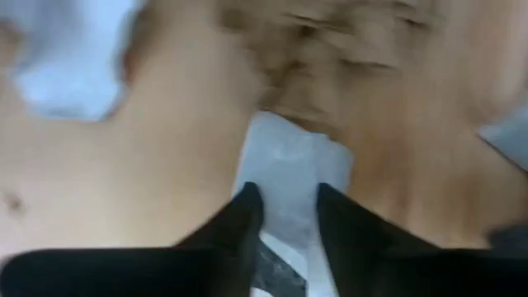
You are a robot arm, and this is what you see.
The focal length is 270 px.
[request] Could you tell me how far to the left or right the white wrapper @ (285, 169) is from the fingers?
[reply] 0.3 cm to the left
